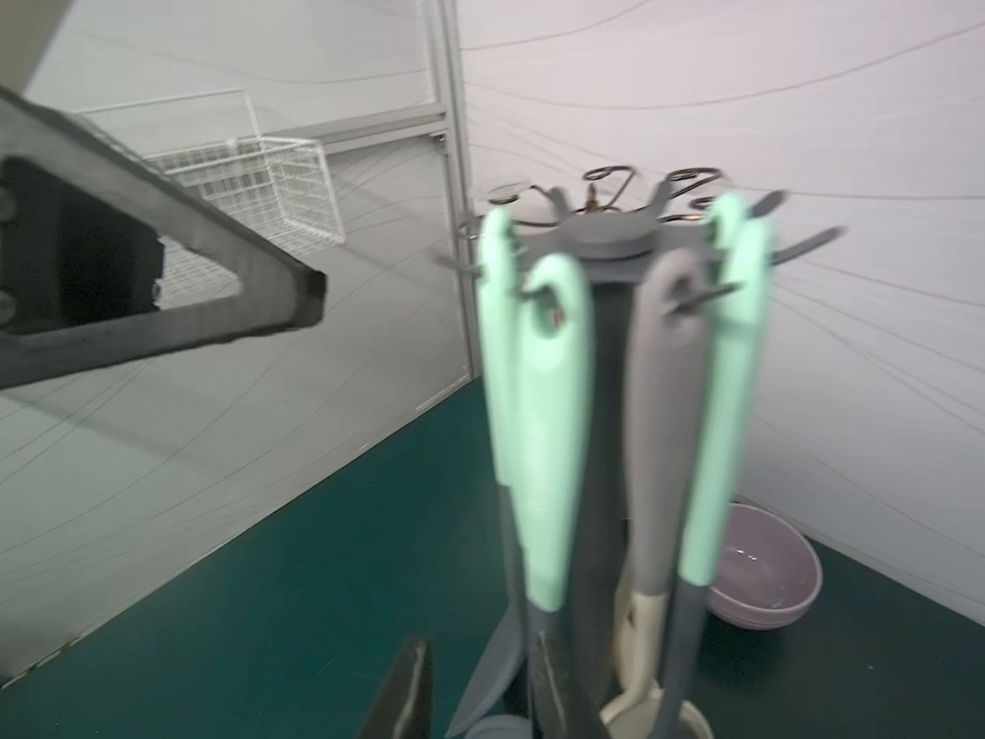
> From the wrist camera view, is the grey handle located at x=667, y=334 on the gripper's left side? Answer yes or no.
no
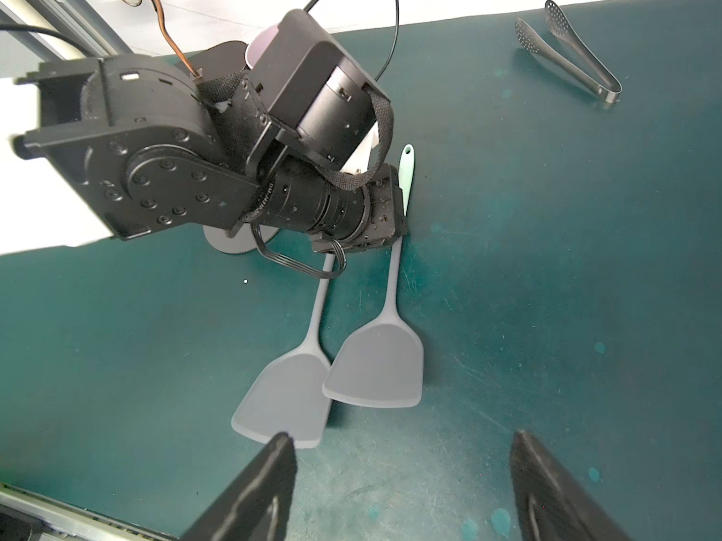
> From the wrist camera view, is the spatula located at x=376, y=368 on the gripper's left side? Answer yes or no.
yes
